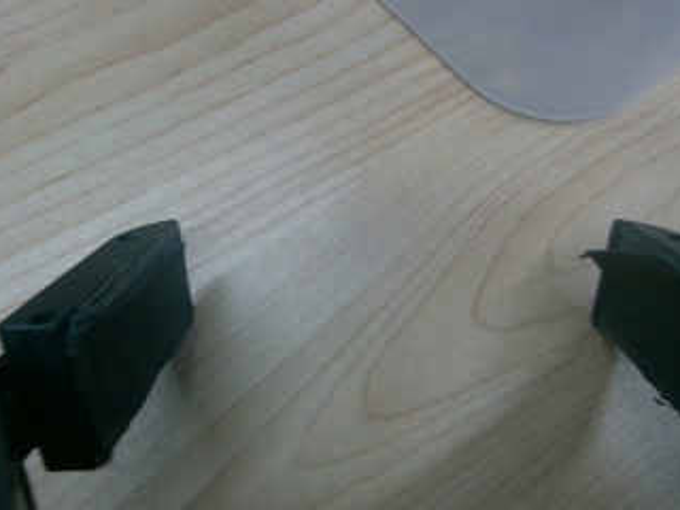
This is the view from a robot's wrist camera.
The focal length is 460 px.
is the spot at 523,143 behind the spot at 166,436 depth-wise
Answer yes or no.
yes
how far away is the spot at 20,300 from the camera in this shot
Use a full sentence.
From where the picture was taken, the spot at 20,300 is about 106 mm away.
Compute the depth of the spot at 39,249 in camera coordinates. Use a full sentence.
Relative to the camera, the spot at 39,249 sits at a depth of 111 mm.
Between the spot at 358,151 and the spot at 613,338, which is further from where the shot was taken? Use a full sentence.
Looking at the spot at 613,338 and the spot at 358,151, the one further back is the spot at 358,151.
How far does the camera sit from the spot at 589,230? Use a full sentence.
Measured from the camera, the spot at 589,230 is 108 mm away.
How far would I have to move to get from the spot at 613,338 to the spot at 166,436 in a straight line? Use a full sentence.
The spot at 166,436 lies at a distance from the spot at 613,338 of about 94 mm.
